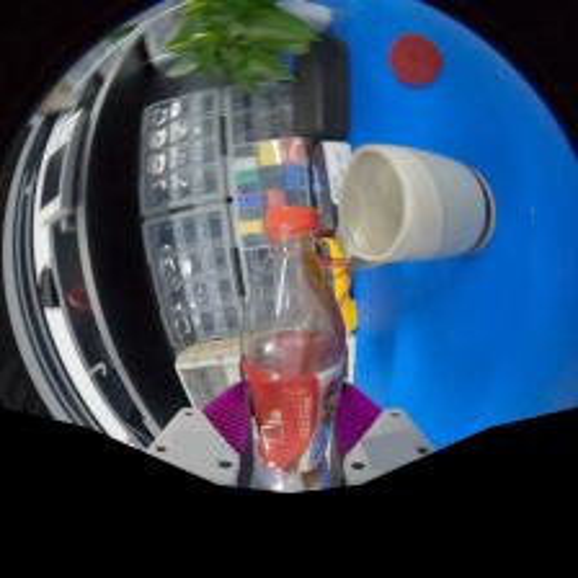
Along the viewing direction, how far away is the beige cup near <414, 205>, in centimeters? 8.9 centimeters
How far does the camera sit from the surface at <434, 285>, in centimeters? 19.3 centimeters
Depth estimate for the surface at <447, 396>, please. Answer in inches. 6.9 inches
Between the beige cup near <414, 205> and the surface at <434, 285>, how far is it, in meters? 0.141 meters
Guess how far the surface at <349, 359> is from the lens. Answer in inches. 16.5 inches
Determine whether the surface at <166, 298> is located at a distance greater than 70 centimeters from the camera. no
